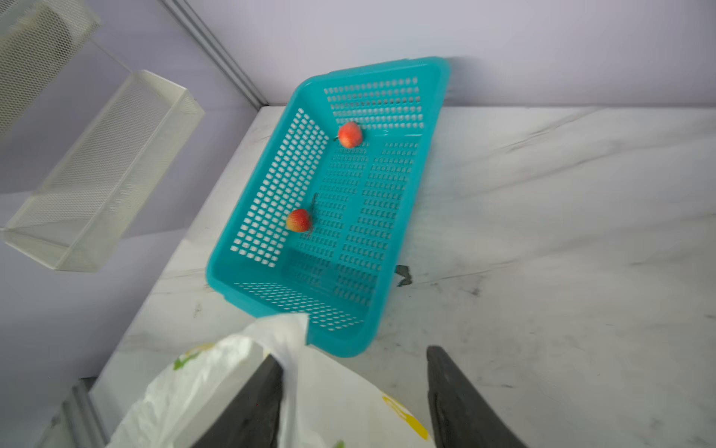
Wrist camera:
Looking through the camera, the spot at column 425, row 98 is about 0.36 metres away.
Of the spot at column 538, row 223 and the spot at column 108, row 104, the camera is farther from the spot at column 108, row 104.
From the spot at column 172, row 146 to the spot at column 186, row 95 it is 0.09 metres.
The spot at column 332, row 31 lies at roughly 0.42 metres from the camera.
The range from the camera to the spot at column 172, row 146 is 0.45 metres.
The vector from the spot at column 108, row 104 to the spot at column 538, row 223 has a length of 0.71 metres.
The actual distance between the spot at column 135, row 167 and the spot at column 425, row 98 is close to 0.46 metres.
